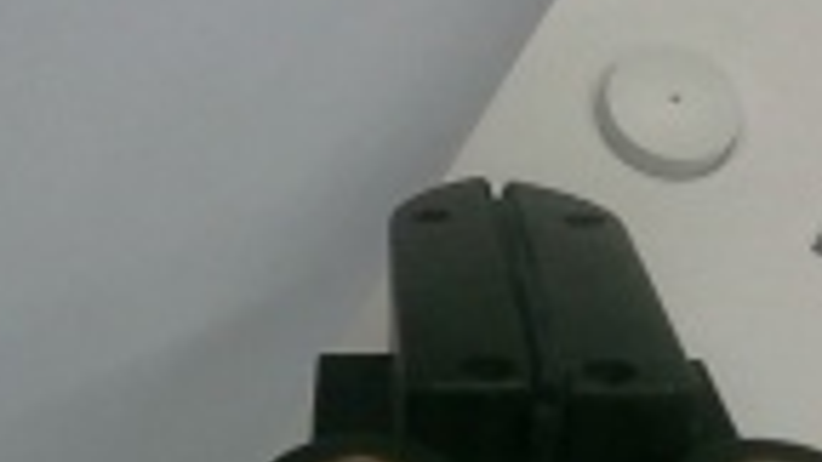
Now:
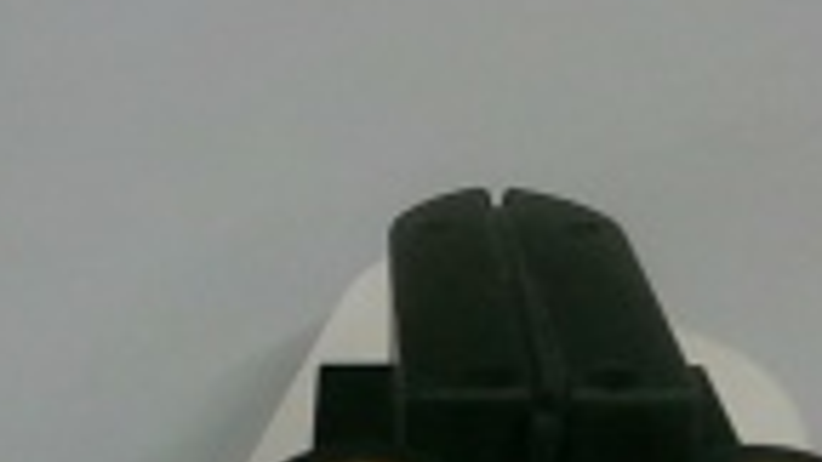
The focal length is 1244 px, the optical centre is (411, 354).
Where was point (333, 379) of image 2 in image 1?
on the gripper
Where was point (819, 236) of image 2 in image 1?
out of view
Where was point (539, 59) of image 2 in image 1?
out of view
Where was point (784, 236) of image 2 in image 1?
out of view
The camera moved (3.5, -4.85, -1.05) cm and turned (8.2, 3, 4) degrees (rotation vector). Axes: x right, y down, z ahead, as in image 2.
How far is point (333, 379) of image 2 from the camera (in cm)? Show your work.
Same point in image 1: it moves with the camera, so can't triangulate
Estimated depth ~ 9.6 cm
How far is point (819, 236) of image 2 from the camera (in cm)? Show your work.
Same point in image 1: out of view, so can't triangulate
Estimated depth ~ 22.8 cm
